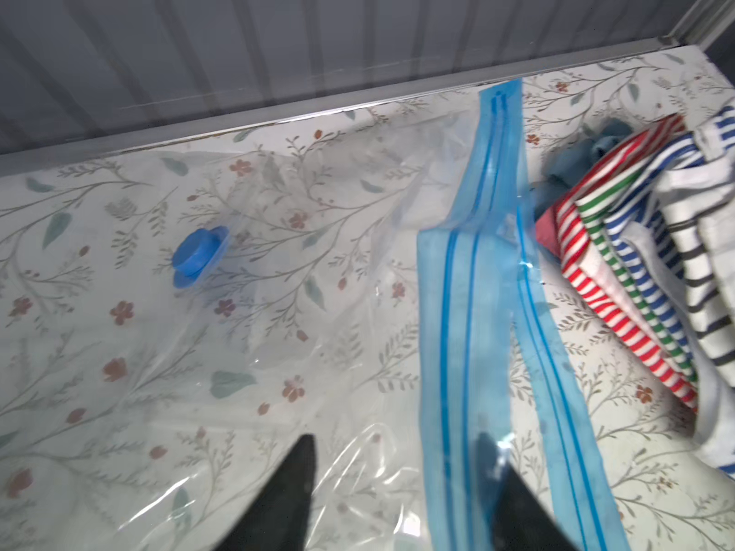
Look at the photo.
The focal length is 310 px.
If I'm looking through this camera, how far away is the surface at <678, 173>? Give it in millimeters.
204

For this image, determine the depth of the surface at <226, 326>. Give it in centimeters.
24.8

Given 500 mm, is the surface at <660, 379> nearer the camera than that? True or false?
True

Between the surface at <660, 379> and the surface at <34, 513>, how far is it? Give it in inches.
17.0

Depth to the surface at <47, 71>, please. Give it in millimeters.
274

